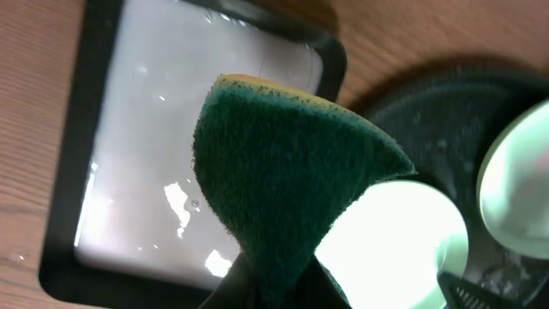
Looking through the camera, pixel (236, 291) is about 2.6 inches away.
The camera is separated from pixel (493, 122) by 11.2 inches.
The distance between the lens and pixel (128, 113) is 9.3 inches.
